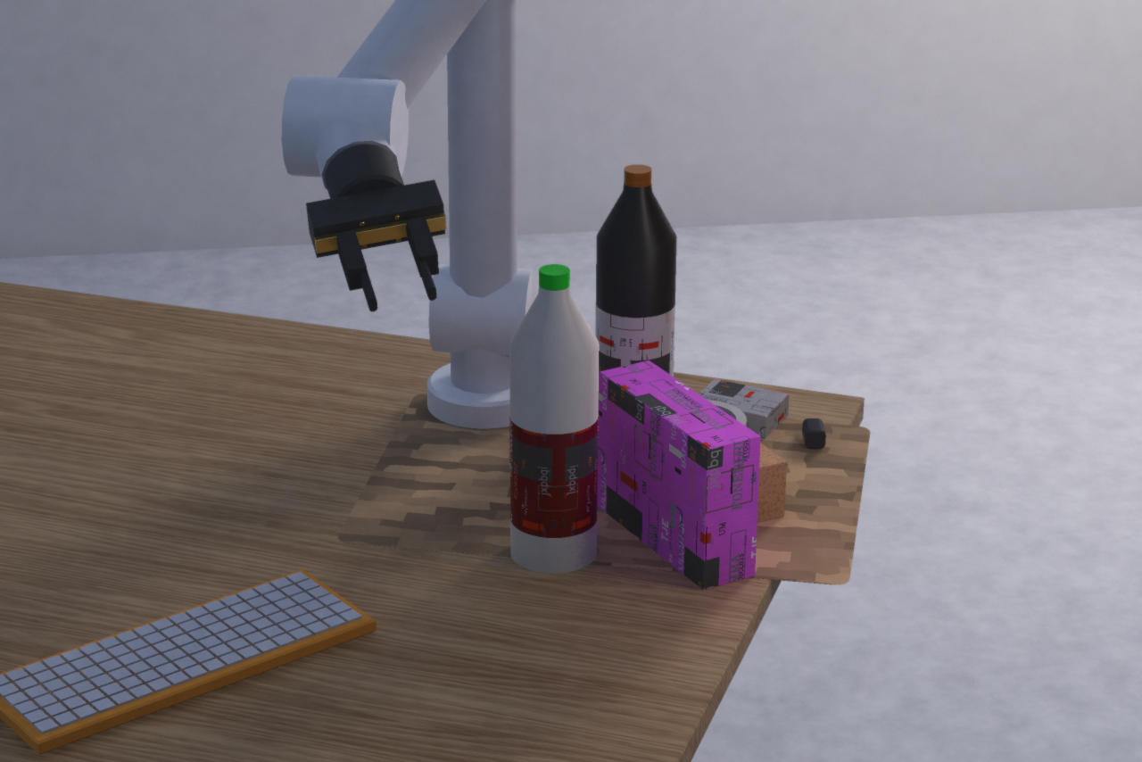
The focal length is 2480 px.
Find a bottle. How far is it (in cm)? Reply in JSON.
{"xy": [636, 278], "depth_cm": 268.4}
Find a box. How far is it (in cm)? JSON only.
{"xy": [678, 474], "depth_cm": 246.3}
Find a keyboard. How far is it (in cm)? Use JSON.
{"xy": [175, 659], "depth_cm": 230.8}
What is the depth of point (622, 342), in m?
2.718
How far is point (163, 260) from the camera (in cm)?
513.6
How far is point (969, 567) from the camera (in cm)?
394.4
